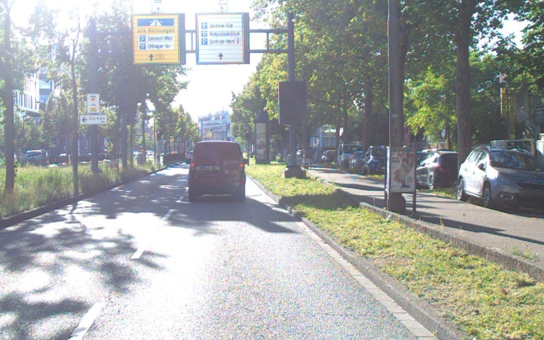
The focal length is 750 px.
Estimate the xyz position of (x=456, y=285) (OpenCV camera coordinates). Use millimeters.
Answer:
(1925, 1143, 7977)

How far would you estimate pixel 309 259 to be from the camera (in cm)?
1080

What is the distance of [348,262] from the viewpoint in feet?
34.6

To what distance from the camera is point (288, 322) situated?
6841 millimetres

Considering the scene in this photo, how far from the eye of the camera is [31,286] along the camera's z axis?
27.7 feet

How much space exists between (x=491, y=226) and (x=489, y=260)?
412cm

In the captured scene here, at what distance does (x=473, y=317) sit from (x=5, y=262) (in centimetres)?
653

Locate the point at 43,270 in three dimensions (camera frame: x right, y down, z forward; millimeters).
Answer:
(-2948, 1238, 9629)

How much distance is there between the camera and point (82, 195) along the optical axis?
77.3 ft

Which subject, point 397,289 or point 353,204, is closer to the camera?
point 397,289

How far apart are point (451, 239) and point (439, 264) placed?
157cm

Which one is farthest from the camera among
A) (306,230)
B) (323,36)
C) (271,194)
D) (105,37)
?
(323,36)

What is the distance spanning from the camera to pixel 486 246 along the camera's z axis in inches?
406

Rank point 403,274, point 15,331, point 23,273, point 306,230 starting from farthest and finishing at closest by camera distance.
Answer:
point 306,230
point 23,273
point 403,274
point 15,331

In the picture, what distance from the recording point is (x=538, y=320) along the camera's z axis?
6196mm

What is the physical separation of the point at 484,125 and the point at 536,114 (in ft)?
18.2

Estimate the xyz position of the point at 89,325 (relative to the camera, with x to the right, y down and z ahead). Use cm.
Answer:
(-160, 130, 658)

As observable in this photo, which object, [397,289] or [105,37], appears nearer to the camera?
[397,289]

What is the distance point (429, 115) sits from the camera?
73392 mm

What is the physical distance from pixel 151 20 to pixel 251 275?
89.0 ft

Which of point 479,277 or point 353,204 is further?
point 353,204

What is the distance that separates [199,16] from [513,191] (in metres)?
20.3

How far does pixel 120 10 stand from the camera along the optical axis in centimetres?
3916
